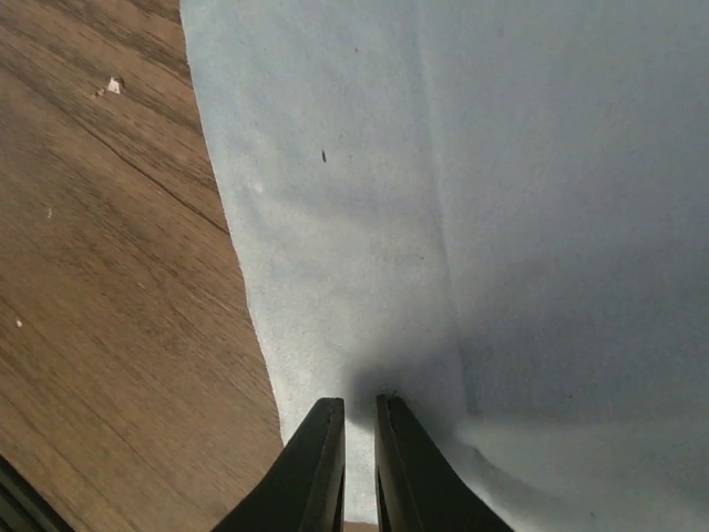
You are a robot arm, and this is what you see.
Operator: Need depth of the cloth at pixel (443, 166) from the camera.
Robot: Depth: 7.6 cm.
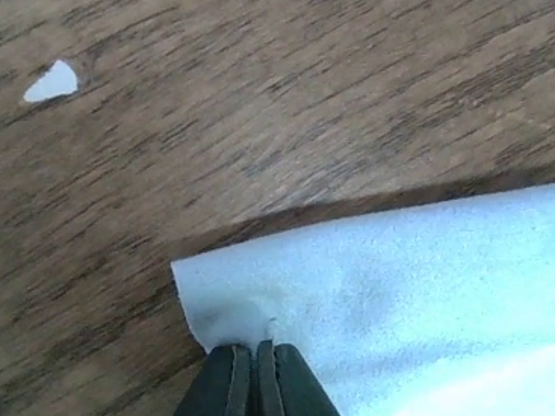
Operator: Need depth of the point at (73, 165) from the camera.
Robot: Depth: 8.7 cm.
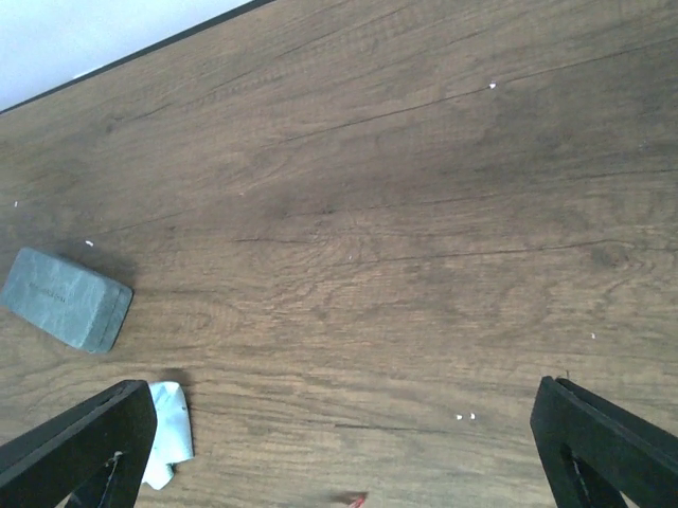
Operator: Need depth of the cloth at pixel (170, 429) from the camera.
Robot: Depth: 31.8 cm.
